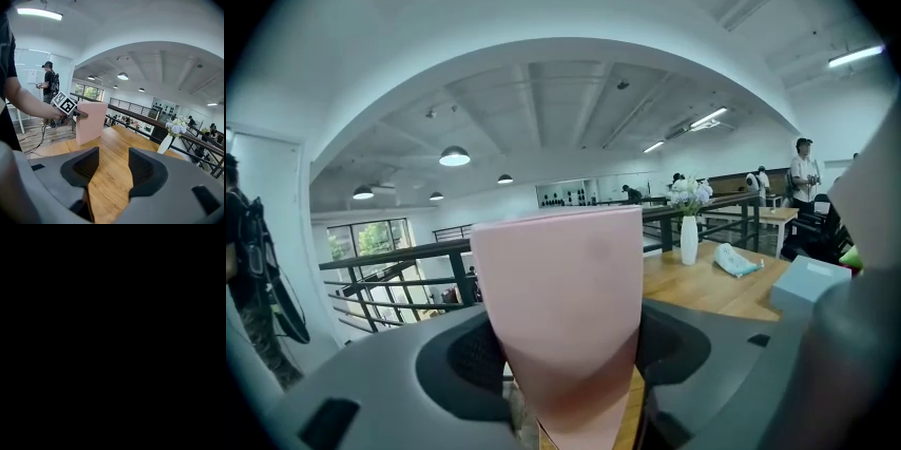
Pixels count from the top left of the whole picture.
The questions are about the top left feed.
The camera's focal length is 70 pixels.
(1) which one closer to camera, the spot at (108, 58) or the spot at (79, 78)?
Solution: the spot at (108, 58)
(2) Estimate depth: the spot at (104, 65). A rough figure will do.
Solution: ~4.4 m
(3) The spot at (119, 144) closer than 0.3 m to the lens? True or false?
Solution: false
(4) hey which is further back, the spot at (130, 174) or the spot at (169, 99)
Solution: the spot at (169, 99)
(5) Where along the depth axis is the spot at (145, 146), counting from the camera? A rough figure will do.
Solution: ~0.6 m
(6) How long would a straight line from the spot at (130, 174) to the spot at (119, 144) be? A rough figure will do.
Solution: ~0.3 m
